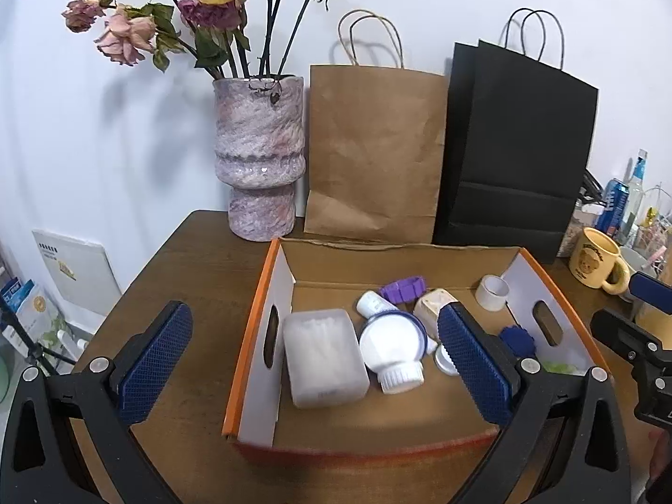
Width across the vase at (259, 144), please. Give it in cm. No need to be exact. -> 12 centimeters
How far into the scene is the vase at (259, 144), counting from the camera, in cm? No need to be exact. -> 35 centimeters
